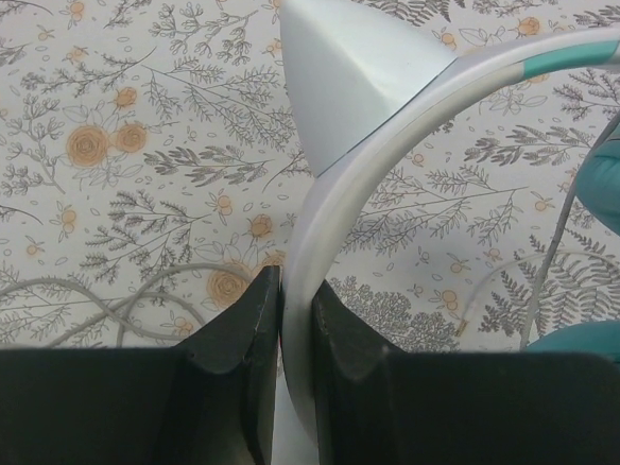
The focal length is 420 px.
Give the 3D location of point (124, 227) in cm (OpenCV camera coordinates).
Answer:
(-16.1, -0.4, 35.5)

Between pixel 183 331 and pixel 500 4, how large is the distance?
40.0 centimetres

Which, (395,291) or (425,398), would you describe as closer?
(425,398)

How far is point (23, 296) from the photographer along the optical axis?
1.144 feet

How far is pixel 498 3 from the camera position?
374mm

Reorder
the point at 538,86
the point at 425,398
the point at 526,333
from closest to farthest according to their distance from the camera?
the point at 425,398 → the point at 526,333 → the point at 538,86

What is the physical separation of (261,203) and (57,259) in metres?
0.184

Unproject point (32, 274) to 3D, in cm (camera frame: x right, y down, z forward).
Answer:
(-24.1, 3.7, 35.1)

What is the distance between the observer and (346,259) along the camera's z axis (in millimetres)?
347

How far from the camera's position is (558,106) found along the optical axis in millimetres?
361

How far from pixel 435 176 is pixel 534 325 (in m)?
0.143

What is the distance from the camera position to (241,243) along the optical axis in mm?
351

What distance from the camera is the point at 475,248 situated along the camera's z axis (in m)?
0.346

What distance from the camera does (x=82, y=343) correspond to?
342mm

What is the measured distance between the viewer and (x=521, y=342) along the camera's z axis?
1.102 feet

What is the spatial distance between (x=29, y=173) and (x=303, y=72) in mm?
356

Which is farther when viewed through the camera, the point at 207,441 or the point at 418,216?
the point at 418,216

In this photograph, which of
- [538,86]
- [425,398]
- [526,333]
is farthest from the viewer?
[538,86]

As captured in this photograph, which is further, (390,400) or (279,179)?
(279,179)

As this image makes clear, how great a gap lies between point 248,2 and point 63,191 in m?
0.242

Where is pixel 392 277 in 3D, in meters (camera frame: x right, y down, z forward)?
(0.067, 0.037, 0.345)

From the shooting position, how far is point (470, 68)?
0.326ft

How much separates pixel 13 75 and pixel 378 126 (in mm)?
420
